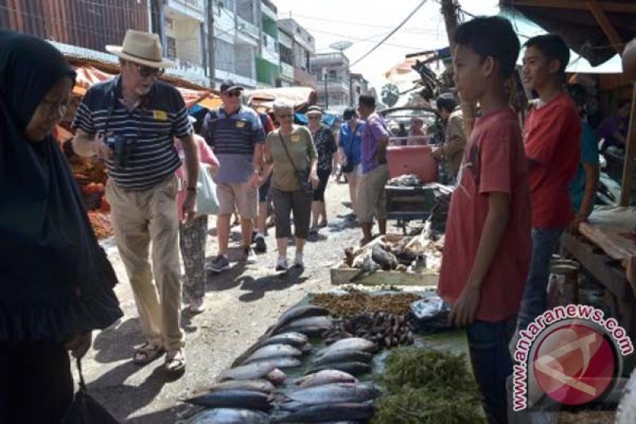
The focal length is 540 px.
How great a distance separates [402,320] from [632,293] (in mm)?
1591

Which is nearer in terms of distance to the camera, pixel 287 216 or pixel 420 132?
pixel 287 216

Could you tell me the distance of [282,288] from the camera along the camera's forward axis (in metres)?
6.55

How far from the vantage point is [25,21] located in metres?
11.5

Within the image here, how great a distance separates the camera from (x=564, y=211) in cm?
342

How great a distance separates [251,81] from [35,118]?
125 ft

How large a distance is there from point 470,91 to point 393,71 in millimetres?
15761

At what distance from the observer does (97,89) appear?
4066 mm

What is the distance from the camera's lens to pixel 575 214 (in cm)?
458

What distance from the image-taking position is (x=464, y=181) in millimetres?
2430

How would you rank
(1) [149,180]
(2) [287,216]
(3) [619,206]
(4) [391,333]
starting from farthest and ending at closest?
(2) [287,216]
(3) [619,206]
(1) [149,180]
(4) [391,333]

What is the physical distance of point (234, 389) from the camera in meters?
2.58

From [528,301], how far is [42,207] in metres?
2.96

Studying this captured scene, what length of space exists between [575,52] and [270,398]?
19.8ft

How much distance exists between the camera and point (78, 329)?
2064mm

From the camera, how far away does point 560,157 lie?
3359 mm

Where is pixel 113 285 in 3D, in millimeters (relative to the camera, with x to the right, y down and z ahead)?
(-913, 330, 2389)

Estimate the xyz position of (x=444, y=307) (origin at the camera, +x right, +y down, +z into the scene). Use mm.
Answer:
(809, 613, 3441)

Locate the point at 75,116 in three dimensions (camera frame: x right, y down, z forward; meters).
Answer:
(-1.85, -0.73, 4.11)

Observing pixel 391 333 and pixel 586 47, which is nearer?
pixel 391 333

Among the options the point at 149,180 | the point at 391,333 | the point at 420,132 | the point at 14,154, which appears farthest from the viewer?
the point at 420,132

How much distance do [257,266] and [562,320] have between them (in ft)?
17.6

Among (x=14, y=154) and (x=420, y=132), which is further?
(x=420, y=132)
